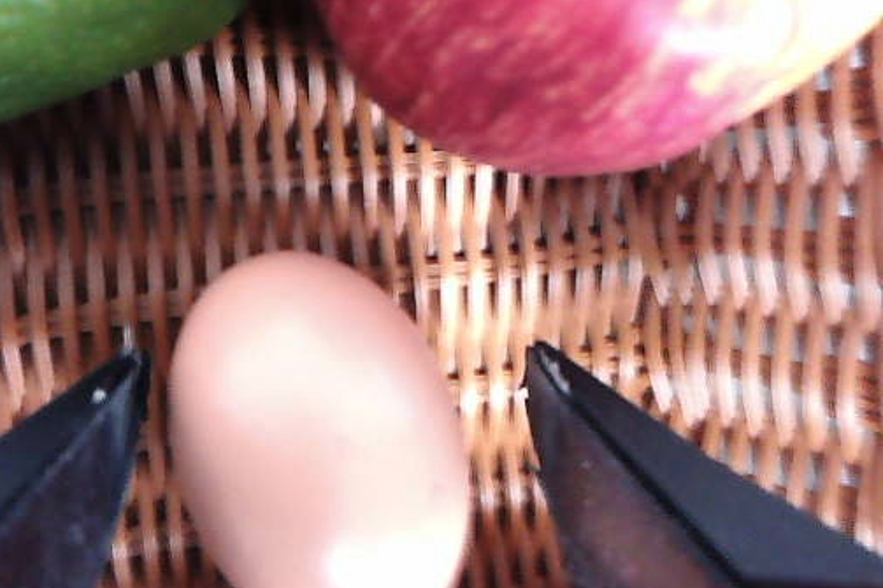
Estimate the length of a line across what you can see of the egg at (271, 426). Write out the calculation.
Physical size ≈ 4.3 cm
Endpoints: (169, 426), (459, 426)
Apparent size = 459 - 169 = 290 px
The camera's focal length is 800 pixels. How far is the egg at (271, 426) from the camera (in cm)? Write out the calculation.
Depth = focal length · physical size / apparent size = 800 · 4.3 / 290 = 11.9 cm
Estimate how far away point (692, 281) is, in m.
0.144
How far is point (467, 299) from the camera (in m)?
0.151
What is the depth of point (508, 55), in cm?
8.1
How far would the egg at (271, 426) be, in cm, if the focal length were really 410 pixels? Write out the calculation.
Depth = focal length · physical size / apparent size = 410 · 4.3 / 290 = 6.1 cm
